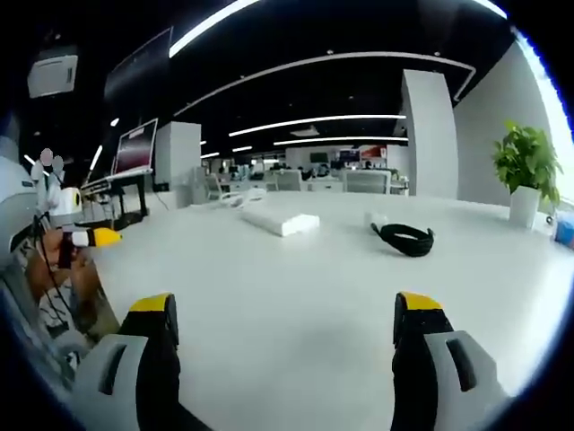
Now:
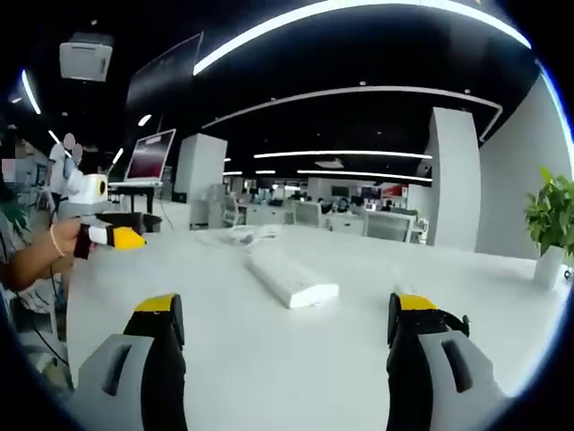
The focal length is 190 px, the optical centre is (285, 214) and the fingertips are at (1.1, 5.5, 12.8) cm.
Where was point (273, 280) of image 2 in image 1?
[265, 219]
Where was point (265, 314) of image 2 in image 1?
[260, 245]
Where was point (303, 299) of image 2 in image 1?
[291, 227]
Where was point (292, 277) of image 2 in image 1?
[281, 214]
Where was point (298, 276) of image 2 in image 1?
[285, 213]
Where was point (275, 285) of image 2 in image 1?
[267, 221]
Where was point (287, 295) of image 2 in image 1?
[278, 226]
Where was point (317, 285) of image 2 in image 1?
[302, 215]
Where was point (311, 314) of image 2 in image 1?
[299, 240]
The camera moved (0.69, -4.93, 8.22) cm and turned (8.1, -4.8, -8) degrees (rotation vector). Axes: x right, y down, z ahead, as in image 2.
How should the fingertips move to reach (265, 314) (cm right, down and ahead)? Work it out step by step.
Same point in image 1: (260, 245)
Lens distortion: too large to triangulate
Depth: about 23.9 cm
Right of the camera: about -2.8 cm
Down from the camera: about 14.0 cm
Offset = (right, down, depth) - fingertips = (-2.8, 14.0, 23.9) - (1.1, 5.5, 12.8) = (-3.9, 8.5, 11.1) cm
If I closed now, would that point be between the fingertips? no
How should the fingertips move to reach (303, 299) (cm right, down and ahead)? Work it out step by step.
Same point in image 1: (291, 227)
Lens distortion: too large to triangulate
Depth: about 26.5 cm
Right of the camera: about 2.6 cm
Down from the camera: about 12.7 cm
Offset = (right, down, depth) - fingertips = (2.6, 12.7, 26.5) - (1.1, 5.5, 12.8) = (1.5, 7.2, 13.7) cm
If I closed now, would that point be between the fingertips? no
